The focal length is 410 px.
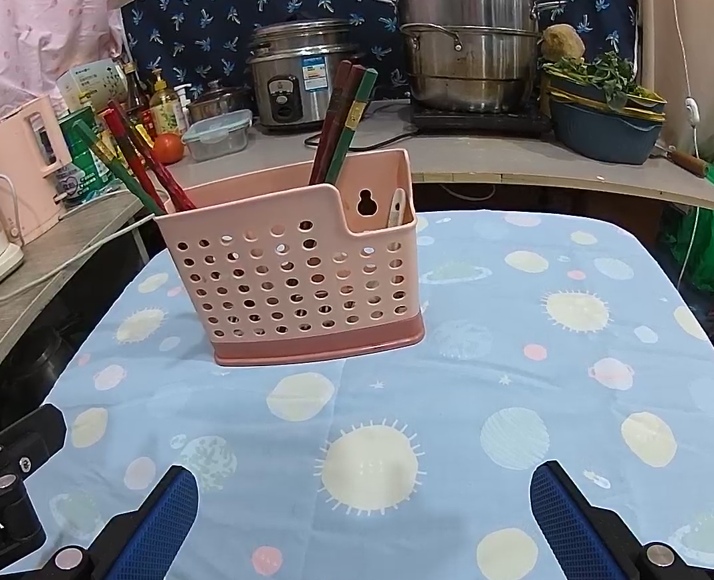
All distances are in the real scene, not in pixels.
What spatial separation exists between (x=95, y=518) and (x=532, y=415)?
1.083 ft

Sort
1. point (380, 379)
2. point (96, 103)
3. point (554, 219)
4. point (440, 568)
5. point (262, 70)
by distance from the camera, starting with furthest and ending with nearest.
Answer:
point (96, 103) → point (262, 70) → point (554, 219) → point (380, 379) → point (440, 568)

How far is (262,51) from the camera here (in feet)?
2.571

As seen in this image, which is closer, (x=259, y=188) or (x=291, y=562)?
(x=291, y=562)

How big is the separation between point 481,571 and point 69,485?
0.317 metres

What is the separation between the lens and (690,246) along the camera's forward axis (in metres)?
0.681

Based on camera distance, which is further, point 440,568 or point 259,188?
point 259,188

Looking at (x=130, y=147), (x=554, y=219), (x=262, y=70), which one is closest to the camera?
(x=130, y=147)

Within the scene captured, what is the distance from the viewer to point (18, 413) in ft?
1.603

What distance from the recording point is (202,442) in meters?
0.279

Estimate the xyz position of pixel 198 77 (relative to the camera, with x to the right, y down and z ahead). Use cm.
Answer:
(-48.0, -67.2, 109.0)

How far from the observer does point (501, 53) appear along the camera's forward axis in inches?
25.35

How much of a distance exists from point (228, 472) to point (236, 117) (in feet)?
2.621

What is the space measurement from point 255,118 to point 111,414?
944 millimetres

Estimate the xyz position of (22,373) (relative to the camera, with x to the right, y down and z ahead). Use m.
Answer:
(-0.524, 0.105, 0.481)

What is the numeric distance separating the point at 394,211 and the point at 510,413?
17.6 centimetres

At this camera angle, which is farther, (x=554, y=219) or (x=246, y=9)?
(x=246, y=9)

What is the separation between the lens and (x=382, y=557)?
19.6 cm

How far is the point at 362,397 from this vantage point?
295mm

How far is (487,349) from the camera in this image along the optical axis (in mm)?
319

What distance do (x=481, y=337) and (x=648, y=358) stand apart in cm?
15.0

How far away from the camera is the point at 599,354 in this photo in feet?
0.970

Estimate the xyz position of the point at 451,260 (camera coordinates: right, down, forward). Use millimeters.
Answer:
(100, -33, 436)
